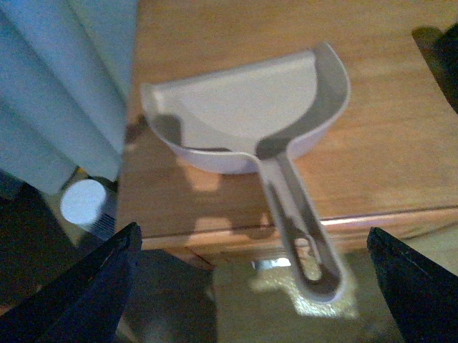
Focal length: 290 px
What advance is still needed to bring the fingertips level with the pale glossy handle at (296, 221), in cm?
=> 11.6 cm from the fingertips.
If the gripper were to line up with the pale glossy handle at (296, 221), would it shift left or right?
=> Should be right.
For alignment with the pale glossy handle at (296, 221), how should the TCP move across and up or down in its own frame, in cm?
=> Move the gripper 5.0 cm to the right and 8.8 cm down.
